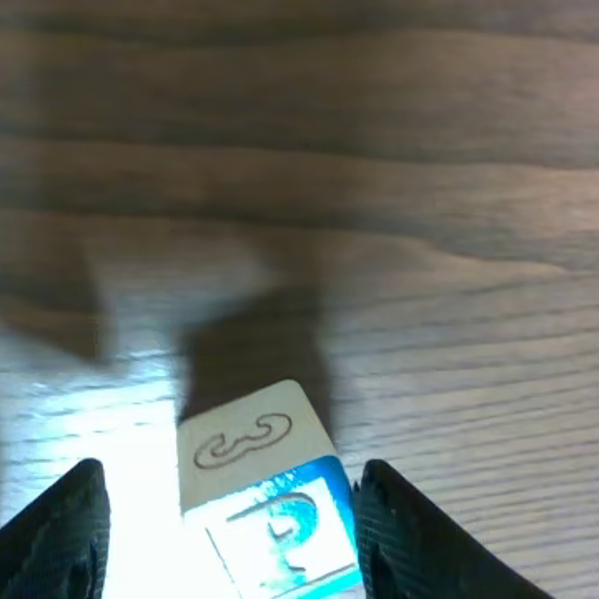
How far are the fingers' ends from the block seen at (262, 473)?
8 mm
